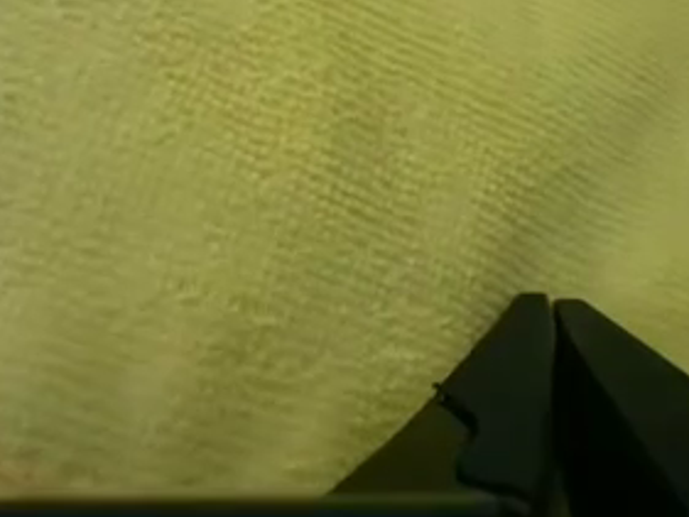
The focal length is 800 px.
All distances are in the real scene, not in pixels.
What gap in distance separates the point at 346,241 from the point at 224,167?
0.017 m

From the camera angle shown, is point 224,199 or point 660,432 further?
point 224,199

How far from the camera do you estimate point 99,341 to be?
0.092m

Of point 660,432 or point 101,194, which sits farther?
point 101,194

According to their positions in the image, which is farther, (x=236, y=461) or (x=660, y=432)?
(x=236, y=461)

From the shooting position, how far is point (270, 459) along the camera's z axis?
3.78 inches

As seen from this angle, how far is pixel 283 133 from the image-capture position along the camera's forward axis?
99 millimetres

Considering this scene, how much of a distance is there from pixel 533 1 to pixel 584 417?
0.063 m

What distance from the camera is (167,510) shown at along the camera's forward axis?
0.123 ft

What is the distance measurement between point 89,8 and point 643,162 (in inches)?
3.00

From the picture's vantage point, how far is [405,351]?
0.099 metres

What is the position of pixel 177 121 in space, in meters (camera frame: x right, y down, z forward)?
(-0.019, -0.016, 0.097)

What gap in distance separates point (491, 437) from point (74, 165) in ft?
0.185

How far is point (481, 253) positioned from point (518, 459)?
43 mm

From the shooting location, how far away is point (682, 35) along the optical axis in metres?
0.118

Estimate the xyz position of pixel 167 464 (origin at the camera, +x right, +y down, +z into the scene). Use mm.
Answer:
(-19, 22, 94)

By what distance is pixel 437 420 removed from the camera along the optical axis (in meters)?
0.071

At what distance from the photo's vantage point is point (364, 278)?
0.099 metres

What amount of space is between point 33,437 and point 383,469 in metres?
0.044

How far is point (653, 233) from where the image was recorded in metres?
0.108

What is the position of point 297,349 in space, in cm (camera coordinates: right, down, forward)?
(-0.5, 1.0, 9.6)
